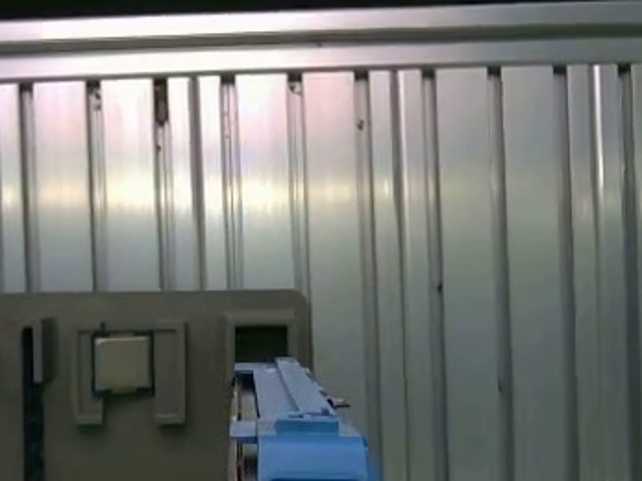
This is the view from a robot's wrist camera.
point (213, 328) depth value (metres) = 0.421
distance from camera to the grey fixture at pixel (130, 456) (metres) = 0.411
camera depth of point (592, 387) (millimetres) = 455
